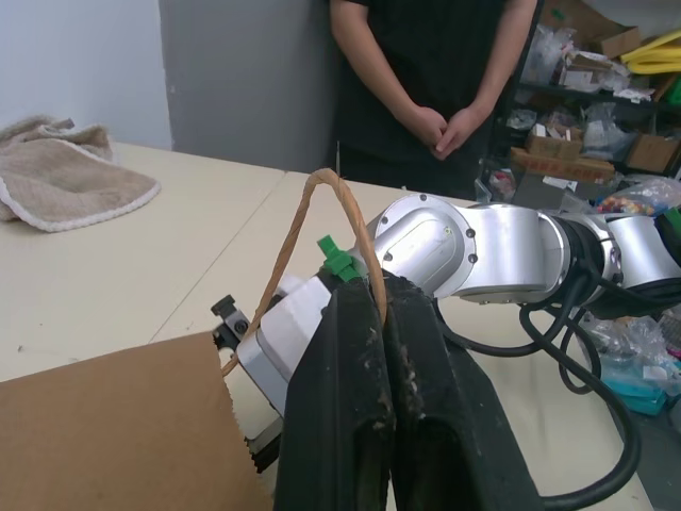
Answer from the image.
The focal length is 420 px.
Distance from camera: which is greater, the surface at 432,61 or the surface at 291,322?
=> surface at 432,61
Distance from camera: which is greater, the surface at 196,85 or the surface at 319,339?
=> surface at 196,85
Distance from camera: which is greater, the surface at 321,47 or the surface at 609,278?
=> surface at 321,47
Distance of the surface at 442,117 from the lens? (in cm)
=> 88.5
